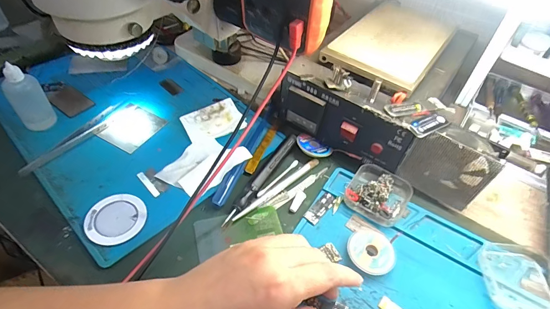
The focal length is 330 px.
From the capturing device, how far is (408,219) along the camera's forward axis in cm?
35.3

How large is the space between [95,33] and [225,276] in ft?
0.778

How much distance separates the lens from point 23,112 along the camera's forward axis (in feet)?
1.236

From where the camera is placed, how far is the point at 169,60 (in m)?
0.507

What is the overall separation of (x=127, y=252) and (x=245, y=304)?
151 mm

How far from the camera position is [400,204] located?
36.2 cm

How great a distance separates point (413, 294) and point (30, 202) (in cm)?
39.0

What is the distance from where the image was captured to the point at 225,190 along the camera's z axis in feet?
1.175

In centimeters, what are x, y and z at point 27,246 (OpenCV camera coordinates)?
(-23.4, 8.7, 31.3)

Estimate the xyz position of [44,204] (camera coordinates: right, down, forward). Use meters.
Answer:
(-0.235, 0.051, 0.337)

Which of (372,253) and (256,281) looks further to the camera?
(372,253)

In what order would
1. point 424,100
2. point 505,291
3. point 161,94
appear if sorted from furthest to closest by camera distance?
point 161,94 → point 424,100 → point 505,291

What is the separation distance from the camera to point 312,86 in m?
0.369

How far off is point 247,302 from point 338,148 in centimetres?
22.9

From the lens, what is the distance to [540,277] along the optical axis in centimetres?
31.5

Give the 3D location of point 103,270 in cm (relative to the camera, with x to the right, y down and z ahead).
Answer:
(-15.5, 10.5, 30.0)

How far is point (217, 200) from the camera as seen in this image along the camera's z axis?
34.9 cm

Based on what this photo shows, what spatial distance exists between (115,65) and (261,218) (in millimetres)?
321

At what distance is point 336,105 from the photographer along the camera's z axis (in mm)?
365

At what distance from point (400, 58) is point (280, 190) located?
207 millimetres

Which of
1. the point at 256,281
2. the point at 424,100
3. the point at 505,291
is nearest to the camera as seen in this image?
the point at 256,281

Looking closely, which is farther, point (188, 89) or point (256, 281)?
point (188, 89)

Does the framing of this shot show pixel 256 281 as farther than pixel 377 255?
No
